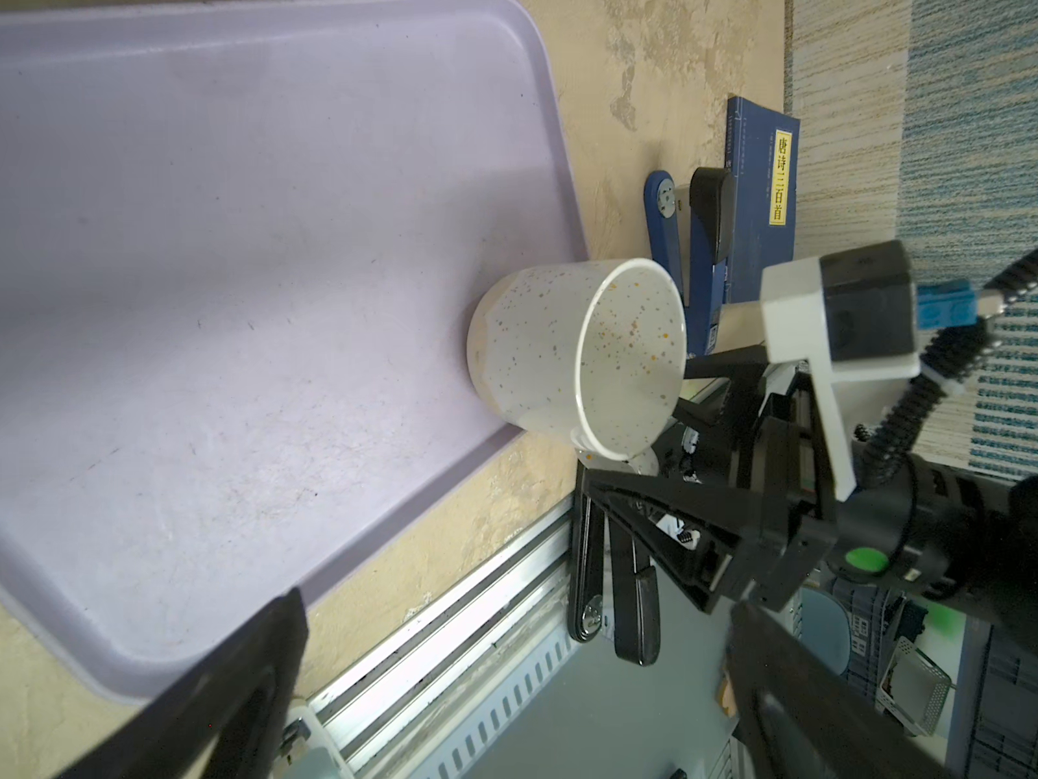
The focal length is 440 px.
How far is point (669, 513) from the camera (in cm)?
20.8
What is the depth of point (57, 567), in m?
0.153
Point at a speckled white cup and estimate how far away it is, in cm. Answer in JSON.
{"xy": [575, 345], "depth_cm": 18.5}
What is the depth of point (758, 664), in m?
0.086
